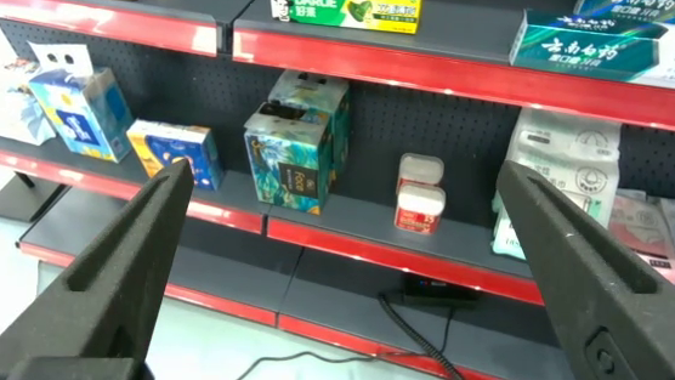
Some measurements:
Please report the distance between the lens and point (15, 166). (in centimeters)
About 95.7 cm
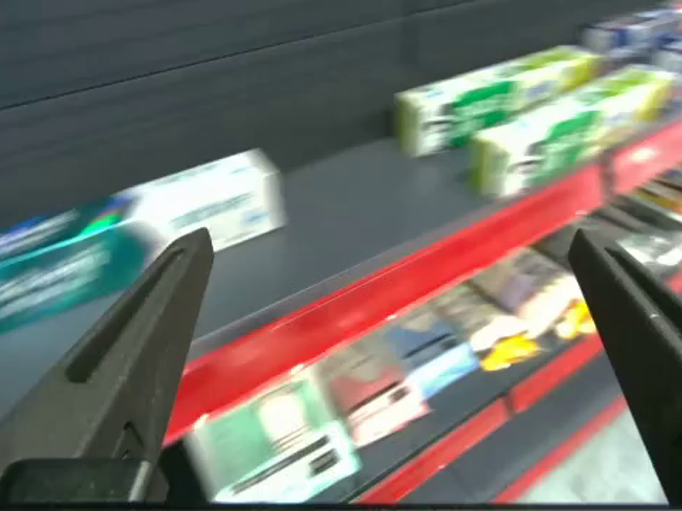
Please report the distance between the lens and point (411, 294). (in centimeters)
About 35.3 cm
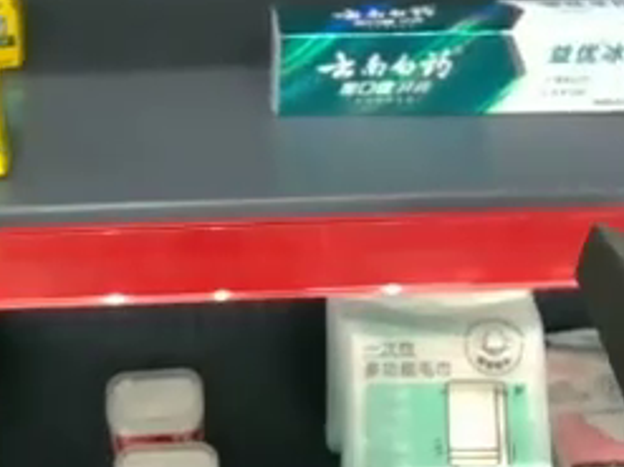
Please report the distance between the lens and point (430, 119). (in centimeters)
About 46.4 cm
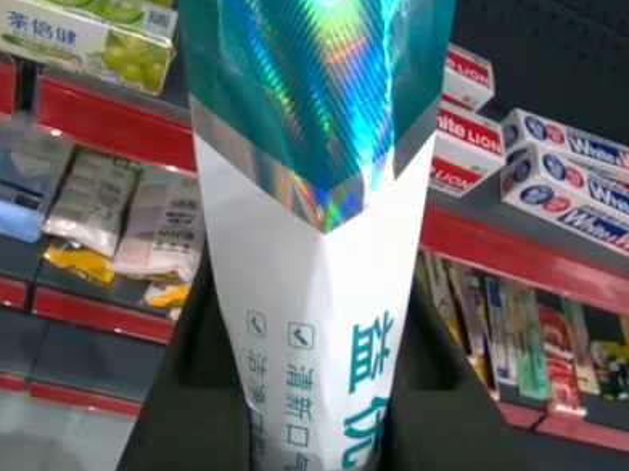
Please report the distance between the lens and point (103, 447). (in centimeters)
About 104.2 cm
